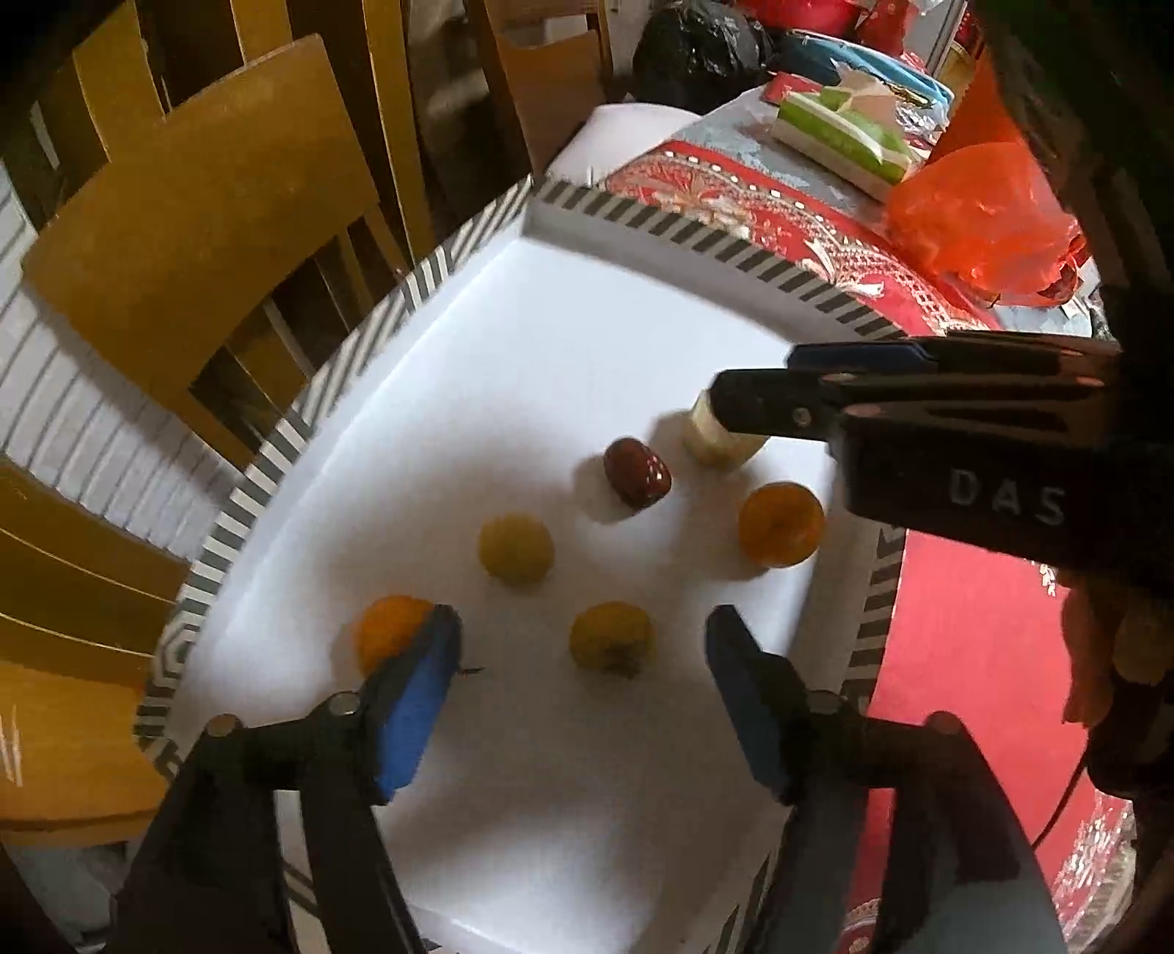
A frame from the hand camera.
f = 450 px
[request] How wide is the yellow-green fruit at (609, 634) where the fingers would close on it?
Options: 5.5 cm | 2.6 cm
[reply] 2.6 cm
[request] Work out how far the orange fruit at (780, 518) is from the camera's viewpoint.
Options: 14.3 cm | 8.9 cm
[reply] 14.3 cm
[request] How far apart, point to point, are the yellow-green fruit at (609, 634) and the orange fruit at (780, 518)?
Options: 6.9 cm | 3.5 cm
[reply] 6.9 cm
